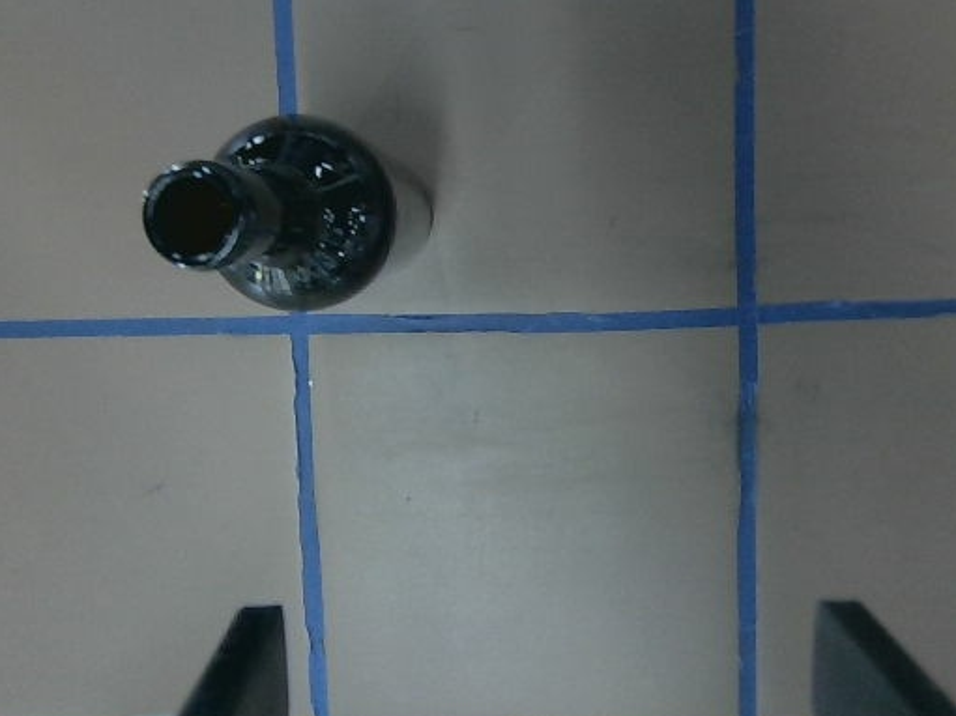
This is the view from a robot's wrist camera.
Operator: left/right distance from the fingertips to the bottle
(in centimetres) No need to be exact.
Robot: Left: 7 centimetres.
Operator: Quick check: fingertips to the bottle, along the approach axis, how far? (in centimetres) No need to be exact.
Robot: Around 11 centimetres.
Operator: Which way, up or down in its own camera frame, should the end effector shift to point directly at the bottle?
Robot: Up.
